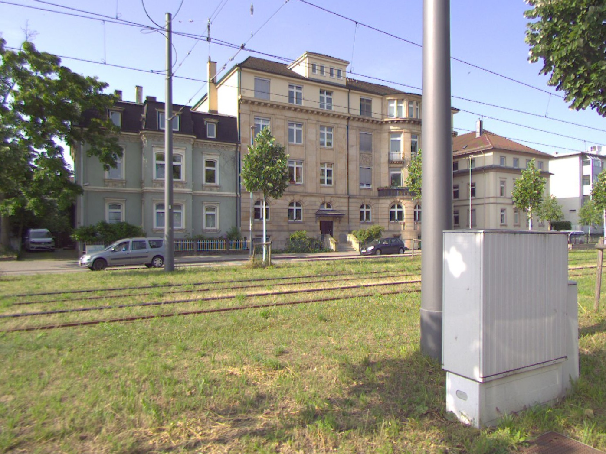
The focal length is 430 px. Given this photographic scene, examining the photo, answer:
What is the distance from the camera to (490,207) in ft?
184

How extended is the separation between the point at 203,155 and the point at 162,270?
23806 mm

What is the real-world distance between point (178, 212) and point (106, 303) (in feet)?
90.5

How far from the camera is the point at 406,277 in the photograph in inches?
498

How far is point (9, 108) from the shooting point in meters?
25.1

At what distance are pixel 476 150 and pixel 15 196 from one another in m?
52.7

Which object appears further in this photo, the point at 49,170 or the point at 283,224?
the point at 283,224

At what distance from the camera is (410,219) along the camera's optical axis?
151 ft

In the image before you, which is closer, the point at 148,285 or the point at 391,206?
the point at 148,285

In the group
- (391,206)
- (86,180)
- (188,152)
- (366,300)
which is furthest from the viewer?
(391,206)

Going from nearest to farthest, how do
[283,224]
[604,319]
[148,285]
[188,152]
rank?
[604,319] < [148,285] < [188,152] < [283,224]

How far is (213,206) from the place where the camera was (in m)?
38.1

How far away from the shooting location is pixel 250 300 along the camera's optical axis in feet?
29.3

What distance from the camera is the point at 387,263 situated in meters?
17.3

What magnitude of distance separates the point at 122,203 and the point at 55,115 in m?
8.64

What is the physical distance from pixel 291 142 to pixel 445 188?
37936mm

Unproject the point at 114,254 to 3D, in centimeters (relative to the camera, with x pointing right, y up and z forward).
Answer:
(-972, -134, 2218)

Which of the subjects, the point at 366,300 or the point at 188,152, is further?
the point at 188,152

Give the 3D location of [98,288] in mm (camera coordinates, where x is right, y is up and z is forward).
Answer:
(-5085, -1468, 10689)

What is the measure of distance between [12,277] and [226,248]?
2132cm

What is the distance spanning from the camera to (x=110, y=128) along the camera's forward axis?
30055mm

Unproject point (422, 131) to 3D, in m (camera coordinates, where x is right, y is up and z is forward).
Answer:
(1.35, 1.03, 4.80)

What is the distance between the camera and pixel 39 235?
34131mm
